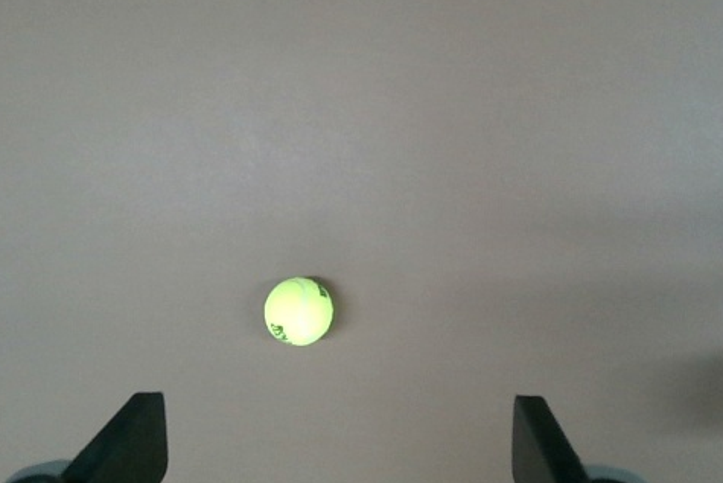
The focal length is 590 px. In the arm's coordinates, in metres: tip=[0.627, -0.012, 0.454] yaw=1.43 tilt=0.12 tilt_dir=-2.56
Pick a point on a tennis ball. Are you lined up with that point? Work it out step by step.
Tennis ball: pixel (299, 310)
Where the gripper would land: (401, 265)
Gap right in the image ≈ -0.098 m
Gap up in the image ≈ -0.036 m
Image right, in the arm's axes = (cos(yaw), sin(yaw)) = (cos(1.43), sin(1.43)) = (0.140, 0.990)
Image up, in the arm's axes = (-sin(yaw), cos(yaw)) = (-0.990, 0.140)
Move = gap right * image right + gap up * image up = -0.098 * (0.140, 0.990) + (-0.036) * (-0.990, 0.140) = (0.022, -0.102) m
New position = tip + move = (0.627, -0.012) + (0.022, -0.102) = (0.649, -0.114) m
Distance to move = sqrt(0.022^2 + (-0.102)^2) = 0.104 m
Lined up (within 0.02 m)? 0.104 >= 0.02, so no
